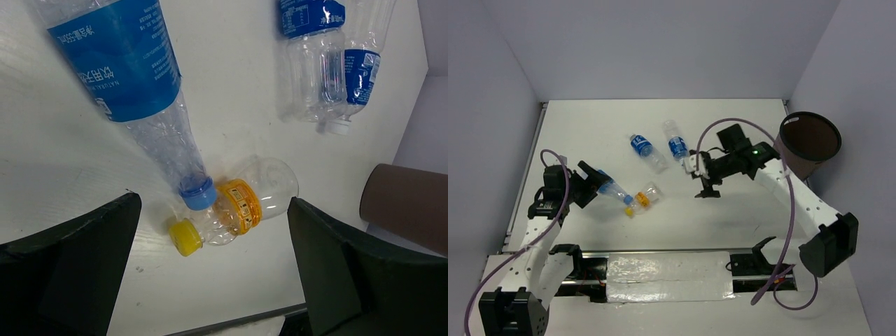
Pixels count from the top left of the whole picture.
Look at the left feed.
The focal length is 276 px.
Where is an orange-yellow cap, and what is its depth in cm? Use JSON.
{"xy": [186, 236], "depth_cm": 25.3}
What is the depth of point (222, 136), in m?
0.294
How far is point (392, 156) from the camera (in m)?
0.776
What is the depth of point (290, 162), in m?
0.403
